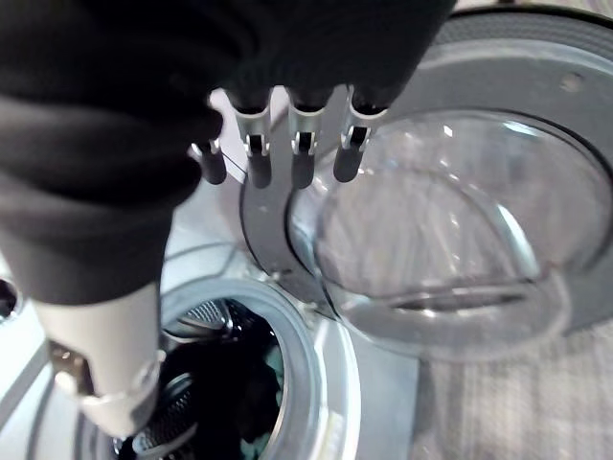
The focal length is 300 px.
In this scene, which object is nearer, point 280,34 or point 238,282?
point 280,34

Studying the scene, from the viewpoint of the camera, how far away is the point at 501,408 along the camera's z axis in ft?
2.10

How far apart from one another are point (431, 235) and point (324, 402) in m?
0.34

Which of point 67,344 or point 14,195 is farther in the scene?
point 67,344

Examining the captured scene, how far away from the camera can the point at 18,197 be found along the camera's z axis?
0.05m

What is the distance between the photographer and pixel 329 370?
51.5 cm

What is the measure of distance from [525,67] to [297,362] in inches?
18.65

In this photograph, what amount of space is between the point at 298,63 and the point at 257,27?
0.047ft

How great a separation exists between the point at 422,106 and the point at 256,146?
16.0 cm

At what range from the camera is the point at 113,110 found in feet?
0.16

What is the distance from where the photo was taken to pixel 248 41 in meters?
0.06

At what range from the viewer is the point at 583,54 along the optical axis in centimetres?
19.9

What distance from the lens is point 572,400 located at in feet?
1.97

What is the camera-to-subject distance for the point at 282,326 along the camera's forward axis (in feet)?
1.65

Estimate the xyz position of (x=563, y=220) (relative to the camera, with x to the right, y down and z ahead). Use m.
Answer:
(0.243, -0.024, 0.277)

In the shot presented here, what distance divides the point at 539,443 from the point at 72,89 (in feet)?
2.79

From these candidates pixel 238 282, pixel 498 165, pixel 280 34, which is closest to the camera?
pixel 280 34

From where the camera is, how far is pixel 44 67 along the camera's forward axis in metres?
0.04

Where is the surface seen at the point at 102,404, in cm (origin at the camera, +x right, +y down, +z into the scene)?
(-5.6, 4.5, 8.6)

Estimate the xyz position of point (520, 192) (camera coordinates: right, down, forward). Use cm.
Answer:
(20.1, -5.0, 27.4)

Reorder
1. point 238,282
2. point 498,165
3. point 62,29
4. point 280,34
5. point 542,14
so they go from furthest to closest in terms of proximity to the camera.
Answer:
point 238,282 > point 498,165 > point 542,14 > point 280,34 > point 62,29

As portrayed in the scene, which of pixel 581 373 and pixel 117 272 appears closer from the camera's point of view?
pixel 117 272

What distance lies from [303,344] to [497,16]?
0.46 m
